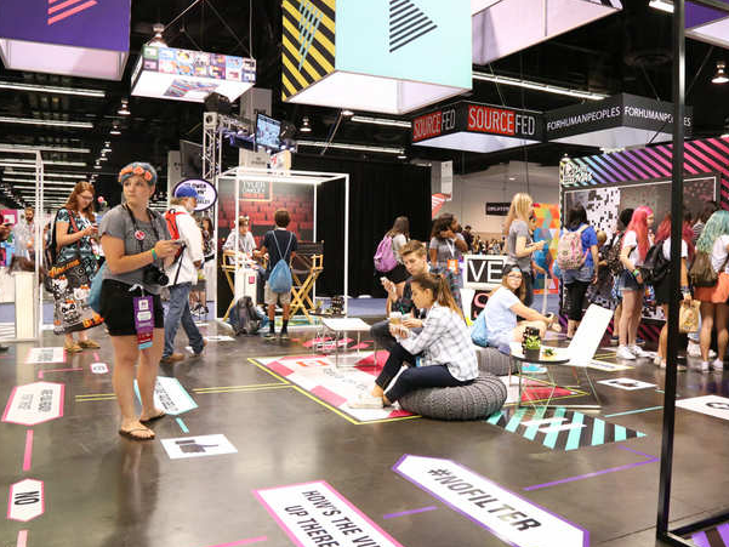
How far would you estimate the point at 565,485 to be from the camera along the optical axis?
311cm

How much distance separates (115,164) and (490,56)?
20.6 metres

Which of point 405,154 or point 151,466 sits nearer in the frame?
point 151,466

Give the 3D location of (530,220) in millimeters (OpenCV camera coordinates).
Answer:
(1939, -623, 7035)

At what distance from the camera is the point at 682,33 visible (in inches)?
93.7

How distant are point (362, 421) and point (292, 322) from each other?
5.44 m

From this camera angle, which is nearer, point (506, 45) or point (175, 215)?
point (506, 45)

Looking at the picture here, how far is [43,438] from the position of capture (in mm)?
3753

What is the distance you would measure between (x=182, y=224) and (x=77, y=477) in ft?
9.35

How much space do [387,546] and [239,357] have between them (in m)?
4.44

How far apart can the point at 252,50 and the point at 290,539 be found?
34.3ft

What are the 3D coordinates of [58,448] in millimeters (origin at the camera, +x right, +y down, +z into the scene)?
(-1789, 1022, 3576)

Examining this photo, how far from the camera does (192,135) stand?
17595mm

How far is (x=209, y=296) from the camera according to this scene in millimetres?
13616

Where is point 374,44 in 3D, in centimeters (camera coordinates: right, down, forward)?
(6, -149, 391)

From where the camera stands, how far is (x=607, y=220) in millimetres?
8782

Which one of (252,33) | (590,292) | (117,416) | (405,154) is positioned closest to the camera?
(117,416)

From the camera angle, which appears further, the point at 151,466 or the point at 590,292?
the point at 590,292

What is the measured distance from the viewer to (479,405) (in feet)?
13.8

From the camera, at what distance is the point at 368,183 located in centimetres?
1555

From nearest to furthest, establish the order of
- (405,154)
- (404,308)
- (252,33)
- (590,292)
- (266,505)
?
(266,505), (404,308), (590,292), (252,33), (405,154)

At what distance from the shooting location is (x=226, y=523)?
2643mm

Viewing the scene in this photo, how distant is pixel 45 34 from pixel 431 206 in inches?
510
